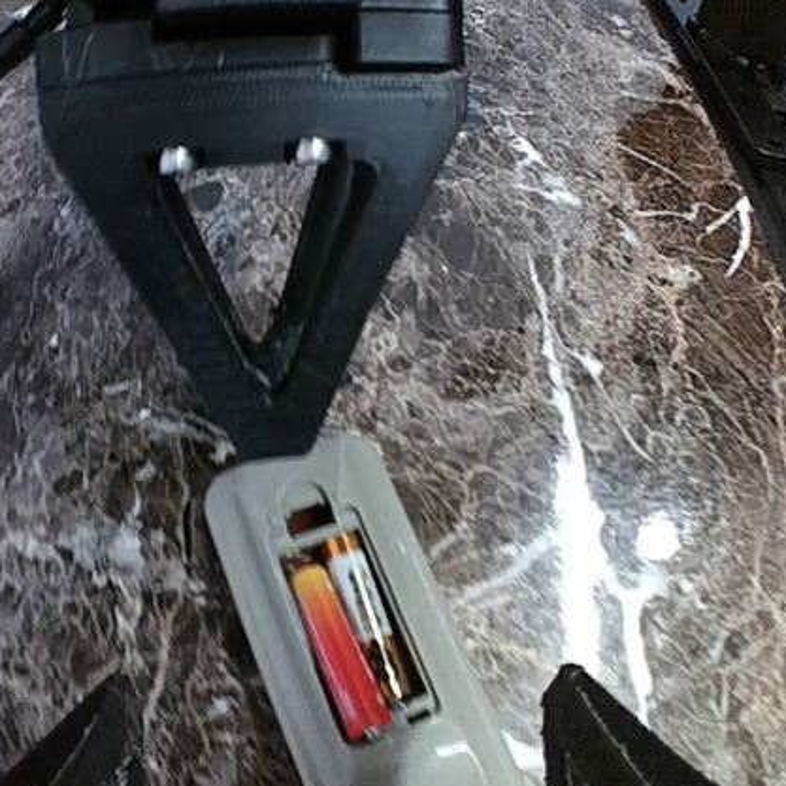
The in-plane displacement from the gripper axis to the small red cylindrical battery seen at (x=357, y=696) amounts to 0.3 cm right and 3.5 cm down.
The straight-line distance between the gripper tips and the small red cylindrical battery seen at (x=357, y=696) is 4.5 cm.
